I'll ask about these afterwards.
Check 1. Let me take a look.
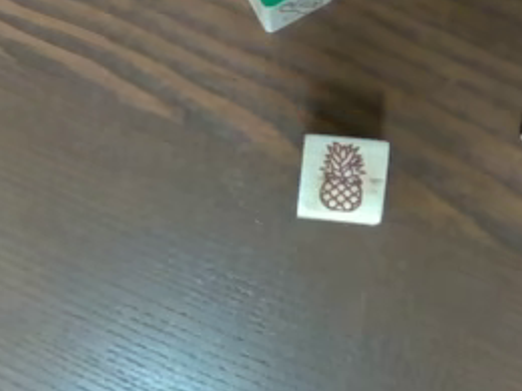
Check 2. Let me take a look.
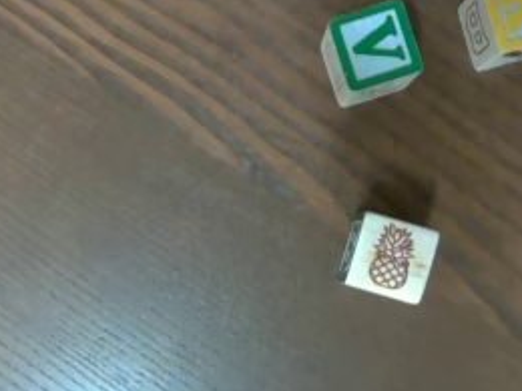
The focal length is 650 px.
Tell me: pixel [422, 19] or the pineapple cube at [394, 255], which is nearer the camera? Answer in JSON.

{"value": "pineapple cube at [394, 255]"}

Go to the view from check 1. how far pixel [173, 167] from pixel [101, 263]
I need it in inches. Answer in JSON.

{"value_in": 2.0}

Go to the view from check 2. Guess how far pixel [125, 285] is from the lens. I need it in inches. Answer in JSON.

{"value_in": 11.1}

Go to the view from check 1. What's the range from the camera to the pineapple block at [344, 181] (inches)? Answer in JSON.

{"value_in": 9.2}

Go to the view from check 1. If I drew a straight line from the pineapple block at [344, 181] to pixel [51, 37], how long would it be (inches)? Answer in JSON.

{"value_in": 5.4}

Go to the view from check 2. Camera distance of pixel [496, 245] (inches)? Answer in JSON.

{"value_in": 11.2}

